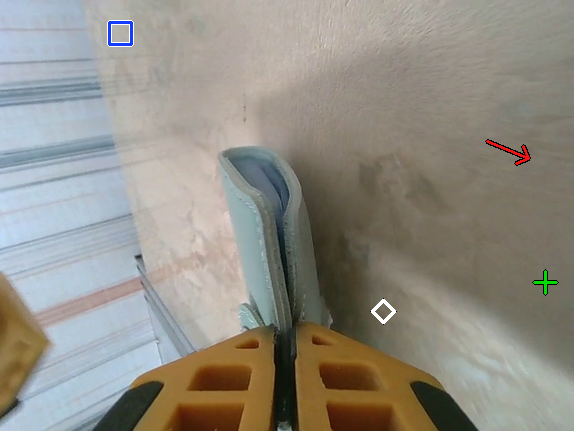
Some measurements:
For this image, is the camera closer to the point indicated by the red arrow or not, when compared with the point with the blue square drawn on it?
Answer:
Yes
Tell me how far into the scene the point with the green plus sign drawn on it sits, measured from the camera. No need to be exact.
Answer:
Estimated at 74 mm.
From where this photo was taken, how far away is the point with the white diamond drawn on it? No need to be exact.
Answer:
That's 118 mm.
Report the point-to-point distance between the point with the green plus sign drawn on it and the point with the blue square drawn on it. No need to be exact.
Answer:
Roughly 321 mm in a straight line.
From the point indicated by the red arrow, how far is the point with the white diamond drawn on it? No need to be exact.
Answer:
Roughly 67 mm in a straight line.
